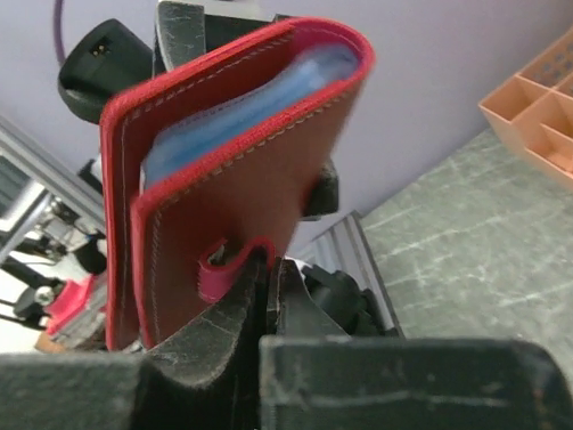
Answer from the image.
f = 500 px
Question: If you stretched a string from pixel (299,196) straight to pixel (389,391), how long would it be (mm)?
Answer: approx 126 millimeters

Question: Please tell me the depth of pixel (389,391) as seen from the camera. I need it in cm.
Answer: About 3.2 centimeters from the camera.

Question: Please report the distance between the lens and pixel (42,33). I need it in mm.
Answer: Depth: 673 millimeters.

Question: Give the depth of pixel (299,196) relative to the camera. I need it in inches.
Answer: I'd say 6.2 inches.

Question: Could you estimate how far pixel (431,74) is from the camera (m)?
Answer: Roughly 0.753 meters from the viewpoint.

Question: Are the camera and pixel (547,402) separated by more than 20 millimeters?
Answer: Yes

